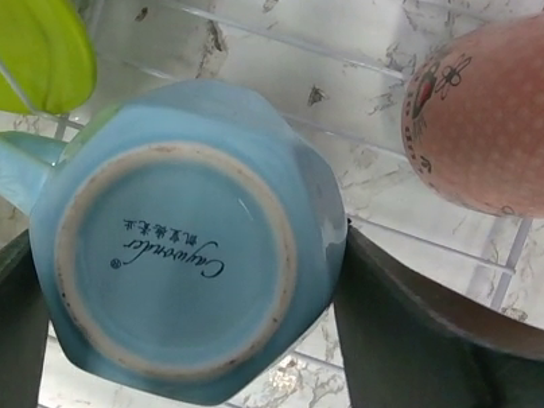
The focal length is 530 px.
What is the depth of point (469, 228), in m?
0.225
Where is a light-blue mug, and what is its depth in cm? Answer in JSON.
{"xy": [187, 217], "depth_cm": 10.3}
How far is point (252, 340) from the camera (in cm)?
10.1
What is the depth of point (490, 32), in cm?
16.4
